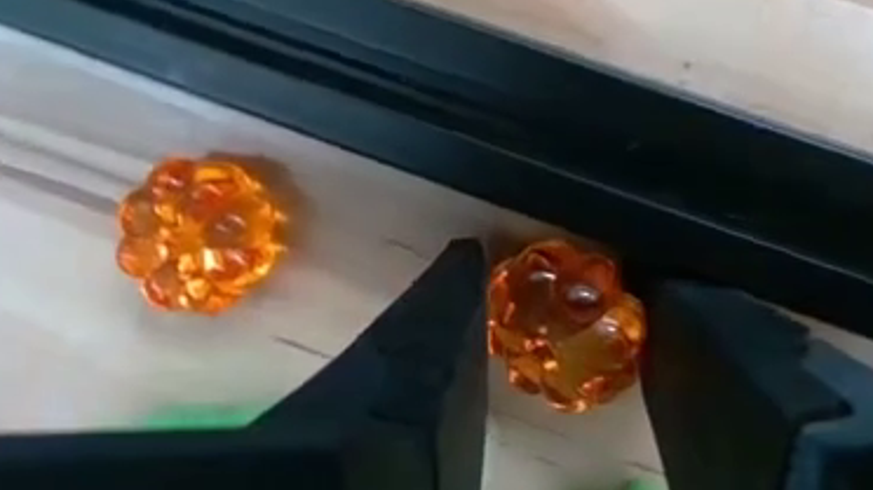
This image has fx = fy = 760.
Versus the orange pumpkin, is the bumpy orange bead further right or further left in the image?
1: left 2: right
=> 1
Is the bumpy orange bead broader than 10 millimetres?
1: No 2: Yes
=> 2
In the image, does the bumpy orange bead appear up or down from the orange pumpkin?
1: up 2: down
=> 1
